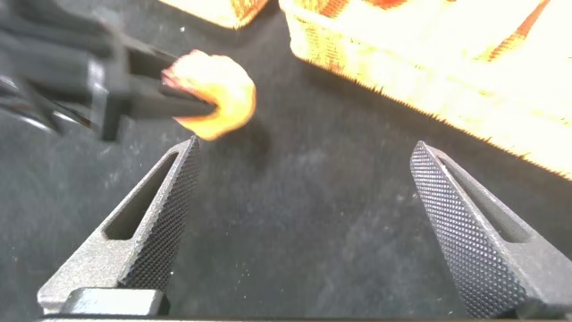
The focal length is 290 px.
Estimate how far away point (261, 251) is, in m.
0.269
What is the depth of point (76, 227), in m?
0.324
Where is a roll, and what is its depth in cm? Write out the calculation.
Location: (214, 94)
Endpoints: (190, 53), (229, 131)
Size in the image = √((229 - 190)² + (131 - 53)²) = 87 px
Actual size ≈ 7.6 cm
Depth = focal length · actual size / size in the image = 290 · 7.6 / 87 = 25.3 cm
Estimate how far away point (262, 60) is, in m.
0.359
